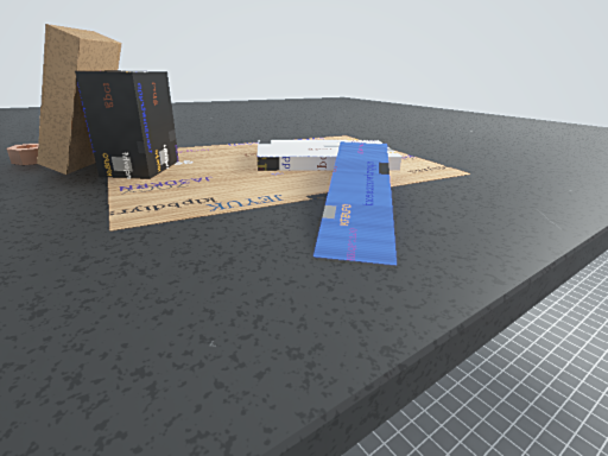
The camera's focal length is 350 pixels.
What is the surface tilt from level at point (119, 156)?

90 degrees

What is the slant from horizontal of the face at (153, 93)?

90 degrees

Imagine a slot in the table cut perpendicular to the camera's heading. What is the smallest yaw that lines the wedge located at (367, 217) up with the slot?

81 degrees

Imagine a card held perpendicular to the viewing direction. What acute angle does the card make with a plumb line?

25 degrees

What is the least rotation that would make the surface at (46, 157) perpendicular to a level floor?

0 degrees

